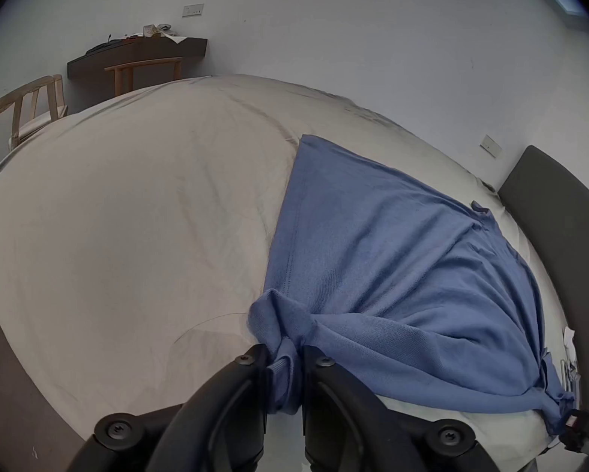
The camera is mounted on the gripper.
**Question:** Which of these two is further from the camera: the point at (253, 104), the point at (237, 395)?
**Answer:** the point at (253, 104)

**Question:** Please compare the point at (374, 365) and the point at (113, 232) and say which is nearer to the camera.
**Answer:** the point at (374, 365)

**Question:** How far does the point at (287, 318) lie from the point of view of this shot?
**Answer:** about 117 mm

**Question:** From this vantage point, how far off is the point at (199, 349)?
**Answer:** about 110 mm

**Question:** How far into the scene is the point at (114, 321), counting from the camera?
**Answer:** about 101 mm

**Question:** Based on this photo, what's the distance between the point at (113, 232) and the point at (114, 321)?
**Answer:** about 85 mm

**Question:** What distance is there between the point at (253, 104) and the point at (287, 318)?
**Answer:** about 579 mm

